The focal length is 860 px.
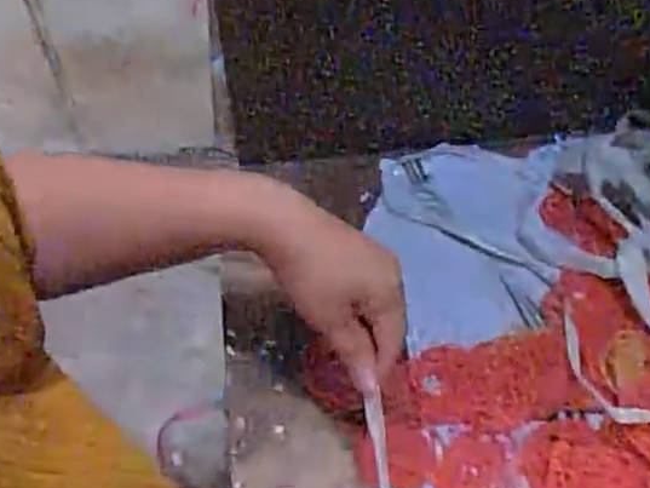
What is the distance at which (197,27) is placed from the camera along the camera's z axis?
56.50 inches

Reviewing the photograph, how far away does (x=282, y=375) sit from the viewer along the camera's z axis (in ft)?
2.130

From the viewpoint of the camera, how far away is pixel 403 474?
60.9cm

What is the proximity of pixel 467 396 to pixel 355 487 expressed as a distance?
106mm

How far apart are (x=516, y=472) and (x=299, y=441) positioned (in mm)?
153

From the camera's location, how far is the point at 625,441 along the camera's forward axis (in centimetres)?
60.1

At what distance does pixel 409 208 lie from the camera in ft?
2.402

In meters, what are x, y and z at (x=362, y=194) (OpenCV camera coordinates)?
(0.033, -0.044, 0.740)

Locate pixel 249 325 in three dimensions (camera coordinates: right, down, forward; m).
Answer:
(-0.056, 0.060, 0.664)

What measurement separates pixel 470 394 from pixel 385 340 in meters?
0.181

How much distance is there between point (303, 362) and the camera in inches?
25.60

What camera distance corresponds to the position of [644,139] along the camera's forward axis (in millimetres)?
708

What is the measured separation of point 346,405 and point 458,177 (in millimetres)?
228

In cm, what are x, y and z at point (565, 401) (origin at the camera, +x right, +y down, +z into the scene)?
(17.5, 11.3, 62.4)

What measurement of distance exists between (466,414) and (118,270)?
0.928ft

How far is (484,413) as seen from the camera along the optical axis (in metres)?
0.630

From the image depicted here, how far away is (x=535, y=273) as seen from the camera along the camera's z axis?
2.275ft
